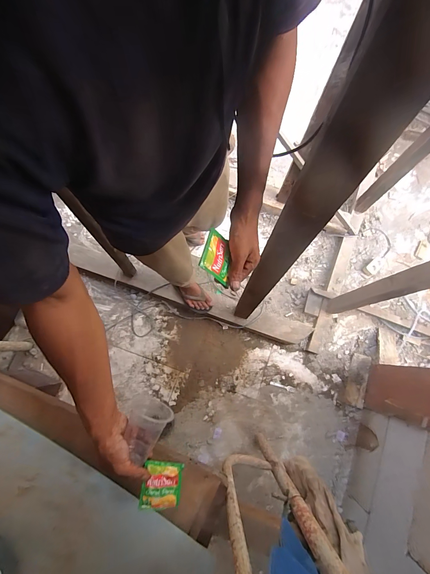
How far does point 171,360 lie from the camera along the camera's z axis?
133.8 cm

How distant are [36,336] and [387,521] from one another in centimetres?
127.3

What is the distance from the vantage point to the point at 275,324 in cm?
130.8

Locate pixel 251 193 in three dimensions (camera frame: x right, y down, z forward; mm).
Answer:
(58, -147, 423)

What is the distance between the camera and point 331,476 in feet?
4.067

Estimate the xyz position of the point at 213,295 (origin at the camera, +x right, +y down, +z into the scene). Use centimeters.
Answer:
(-0.5, 4.2, 133.0)

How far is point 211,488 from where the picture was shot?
615 mm

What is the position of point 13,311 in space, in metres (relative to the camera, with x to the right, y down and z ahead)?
(-0.937, 0.115, 1.244)

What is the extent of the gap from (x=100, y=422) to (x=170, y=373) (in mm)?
909

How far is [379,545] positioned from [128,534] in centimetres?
93.9

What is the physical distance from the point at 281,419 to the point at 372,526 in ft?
1.541

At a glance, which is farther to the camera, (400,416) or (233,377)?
(233,377)

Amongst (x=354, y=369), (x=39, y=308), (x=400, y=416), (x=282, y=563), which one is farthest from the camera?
(x=354, y=369)

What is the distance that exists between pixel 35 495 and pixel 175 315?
0.887m

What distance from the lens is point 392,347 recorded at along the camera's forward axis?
4.348ft

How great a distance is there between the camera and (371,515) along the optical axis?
1.014 metres

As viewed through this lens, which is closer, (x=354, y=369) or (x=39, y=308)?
(x=39, y=308)

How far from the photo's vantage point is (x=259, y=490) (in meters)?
1.252

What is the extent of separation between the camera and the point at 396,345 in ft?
4.497

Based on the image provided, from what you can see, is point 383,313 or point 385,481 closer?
point 385,481

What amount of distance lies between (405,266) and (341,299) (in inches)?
19.41

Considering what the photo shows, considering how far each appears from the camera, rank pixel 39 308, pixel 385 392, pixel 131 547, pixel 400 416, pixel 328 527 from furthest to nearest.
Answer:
1. pixel 385 392
2. pixel 400 416
3. pixel 328 527
4. pixel 131 547
5. pixel 39 308

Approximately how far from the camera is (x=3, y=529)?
567mm
